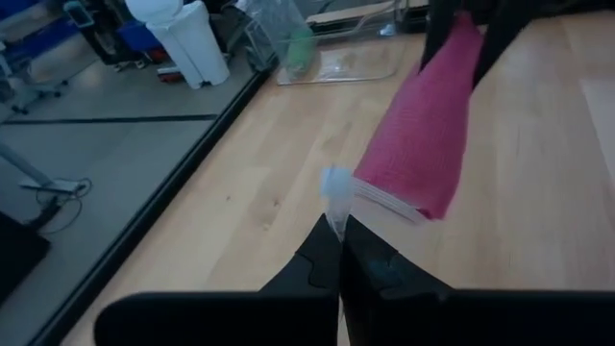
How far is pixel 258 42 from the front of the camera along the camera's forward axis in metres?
0.53

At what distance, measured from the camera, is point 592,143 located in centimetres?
30.0

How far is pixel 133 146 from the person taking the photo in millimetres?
2270

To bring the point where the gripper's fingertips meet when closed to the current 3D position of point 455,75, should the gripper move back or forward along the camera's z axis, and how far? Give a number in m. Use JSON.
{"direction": "forward", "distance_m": 0.047}

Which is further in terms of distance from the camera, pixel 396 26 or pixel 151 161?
pixel 151 161

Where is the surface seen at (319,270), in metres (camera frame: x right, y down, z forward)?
(0.002, 0.020, 0.066)

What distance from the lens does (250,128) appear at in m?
0.50

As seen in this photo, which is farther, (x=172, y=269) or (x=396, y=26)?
(x=396, y=26)

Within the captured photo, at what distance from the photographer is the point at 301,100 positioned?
51.3 cm

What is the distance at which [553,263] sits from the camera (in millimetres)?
237

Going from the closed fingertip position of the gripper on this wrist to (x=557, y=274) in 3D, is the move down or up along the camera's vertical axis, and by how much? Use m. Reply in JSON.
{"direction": "down", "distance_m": 0.055}

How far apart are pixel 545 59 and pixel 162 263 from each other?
545 mm

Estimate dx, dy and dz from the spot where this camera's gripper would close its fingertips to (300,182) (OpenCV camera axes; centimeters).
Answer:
(-2.1, -1.1, 27.1)

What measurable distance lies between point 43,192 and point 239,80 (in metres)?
1.62

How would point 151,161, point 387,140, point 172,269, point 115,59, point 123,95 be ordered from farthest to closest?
1. point 115,59
2. point 123,95
3. point 151,161
4. point 172,269
5. point 387,140

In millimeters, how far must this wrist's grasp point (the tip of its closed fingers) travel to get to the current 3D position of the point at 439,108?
86

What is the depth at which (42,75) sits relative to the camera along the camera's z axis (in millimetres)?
3806

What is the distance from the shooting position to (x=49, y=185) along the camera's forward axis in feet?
7.17

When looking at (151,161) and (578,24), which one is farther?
(151,161)

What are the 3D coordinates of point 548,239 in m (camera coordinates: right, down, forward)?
(0.194, 0.052, 0.250)

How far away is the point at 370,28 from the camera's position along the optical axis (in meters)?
0.60

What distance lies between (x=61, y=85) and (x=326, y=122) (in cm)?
465.3

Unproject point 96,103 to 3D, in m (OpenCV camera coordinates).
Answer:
(-2.165, -0.736, 3.131)

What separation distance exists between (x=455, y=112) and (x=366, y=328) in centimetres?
12.1

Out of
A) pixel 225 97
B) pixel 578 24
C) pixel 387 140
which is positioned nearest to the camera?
pixel 387 140

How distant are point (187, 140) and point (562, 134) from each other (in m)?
2.08

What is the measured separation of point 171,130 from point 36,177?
3.333ft
